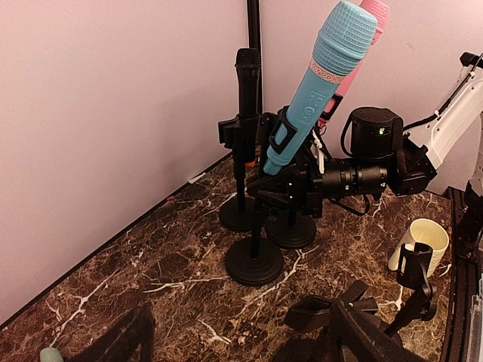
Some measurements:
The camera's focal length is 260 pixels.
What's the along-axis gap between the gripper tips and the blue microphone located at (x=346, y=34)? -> That'd be 14.3 cm.
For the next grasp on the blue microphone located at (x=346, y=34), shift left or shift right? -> Right!
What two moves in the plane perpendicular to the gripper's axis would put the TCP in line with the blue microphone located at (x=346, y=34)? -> It's 8.6 cm right and 12.6 cm up in the gripper's frame.
